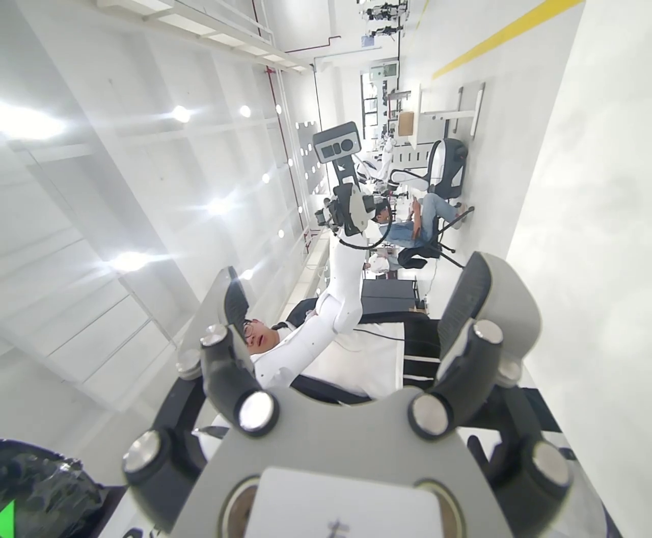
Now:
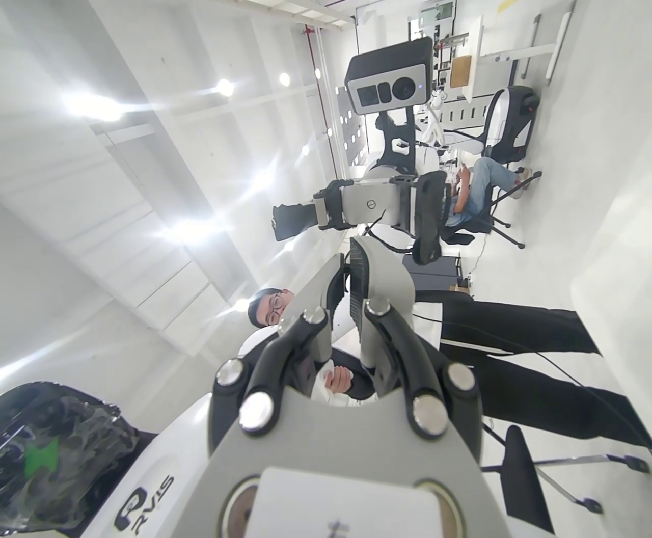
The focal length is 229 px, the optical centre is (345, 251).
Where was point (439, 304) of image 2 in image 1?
[401, 324]
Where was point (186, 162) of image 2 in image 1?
[130, 185]
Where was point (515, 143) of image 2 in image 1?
[453, 183]
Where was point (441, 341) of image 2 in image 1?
[405, 357]
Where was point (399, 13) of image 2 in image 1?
[352, 66]
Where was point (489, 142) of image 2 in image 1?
[432, 181]
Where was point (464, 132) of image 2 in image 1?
[412, 172]
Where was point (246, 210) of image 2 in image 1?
[199, 237]
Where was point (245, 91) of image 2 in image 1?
[203, 119]
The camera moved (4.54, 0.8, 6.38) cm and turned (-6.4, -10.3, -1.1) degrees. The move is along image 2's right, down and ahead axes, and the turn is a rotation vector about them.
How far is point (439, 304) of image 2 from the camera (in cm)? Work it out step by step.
Match in image 1: (401, 324)
Lens distortion: small
Without the rotation = (401, 324) rotated by (6.4, 10.3, 1.1) degrees = (443, 302)
Shift in x = 443 - 439 = 4 px, too small to triangulate
Estimated depth ≈ 79.6 cm
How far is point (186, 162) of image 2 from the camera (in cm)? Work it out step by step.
Match in image 1: (130, 185)
Lens distortion: small
Without the rotation = (130, 185) rotated by (6.4, 10.3, 1.1) degrees = (192, 164)
Shift in x = 192 - 186 = 6 px, too small to triangulate
Estimated depth ≈ 304.1 cm
